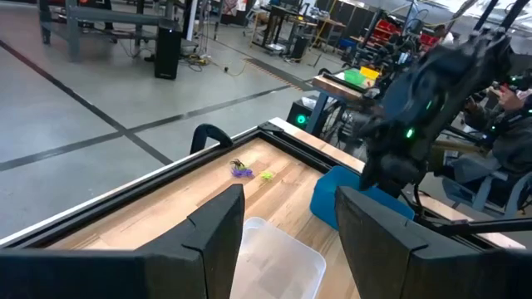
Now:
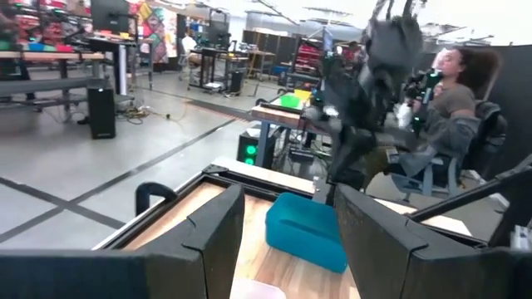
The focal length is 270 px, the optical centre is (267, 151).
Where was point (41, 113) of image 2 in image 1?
[115, 44]
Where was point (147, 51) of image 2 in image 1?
[218, 0]
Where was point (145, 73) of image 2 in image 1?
[212, 22]
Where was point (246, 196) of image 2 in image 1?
[296, 161]
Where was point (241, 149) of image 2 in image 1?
[291, 117]
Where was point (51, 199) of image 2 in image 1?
[114, 124]
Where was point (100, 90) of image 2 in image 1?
[171, 31]
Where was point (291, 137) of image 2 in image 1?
[344, 116]
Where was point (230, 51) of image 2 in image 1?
[300, 15]
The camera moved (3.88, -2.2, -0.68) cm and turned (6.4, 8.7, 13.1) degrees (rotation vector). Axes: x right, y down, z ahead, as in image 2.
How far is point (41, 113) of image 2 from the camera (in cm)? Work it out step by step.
Same point in image 1: (115, 44)
Lens distortion: small
Without the rotation = (115, 44) rotated by (-6.4, -8.7, -13.1) degrees = (42, 112)
Parallax in x = 42 - 41 = 1 px, too small to triangulate
Depth ≈ 343.2 cm
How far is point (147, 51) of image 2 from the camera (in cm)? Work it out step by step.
Same point in image 1: (218, 0)
Lens distortion: small
Without the rotation = (218, 0) rotated by (-6.4, -8.7, -13.1) degrees = (148, 50)
Parallax in x = 148 - 147 = 1 px, too small to triangulate
Depth ≈ 507.9 cm
